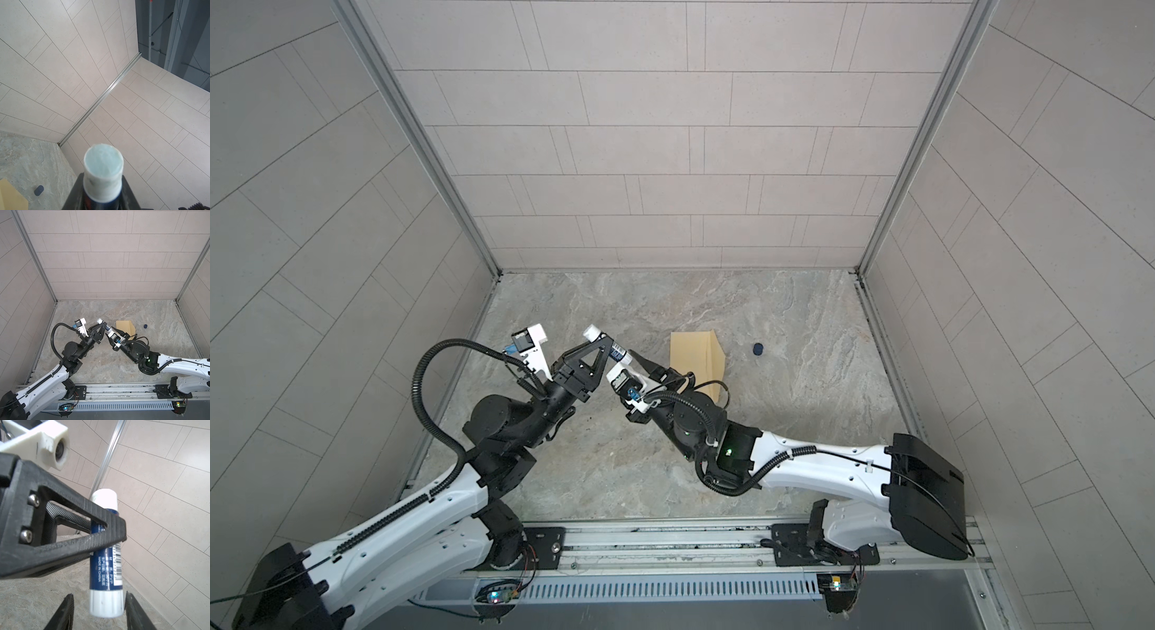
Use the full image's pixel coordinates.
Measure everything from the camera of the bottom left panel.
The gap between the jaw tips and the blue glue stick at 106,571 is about 29 mm.
